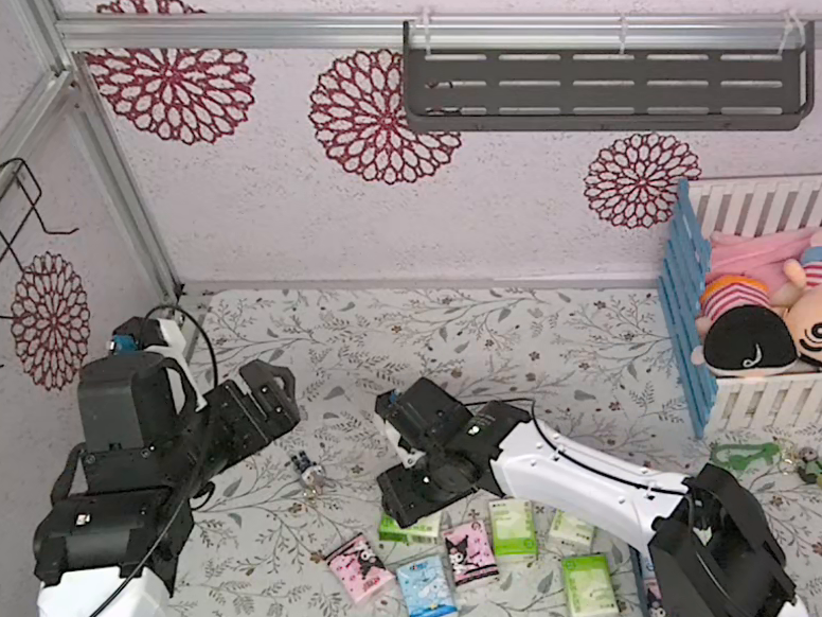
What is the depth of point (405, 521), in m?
0.869
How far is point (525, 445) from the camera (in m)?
0.709
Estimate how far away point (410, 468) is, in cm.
88.4
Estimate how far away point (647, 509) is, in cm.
61.7
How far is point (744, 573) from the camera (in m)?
0.623
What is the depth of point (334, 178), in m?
1.134
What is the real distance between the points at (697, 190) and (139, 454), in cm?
80.2
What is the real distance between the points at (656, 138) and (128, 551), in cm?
86.5
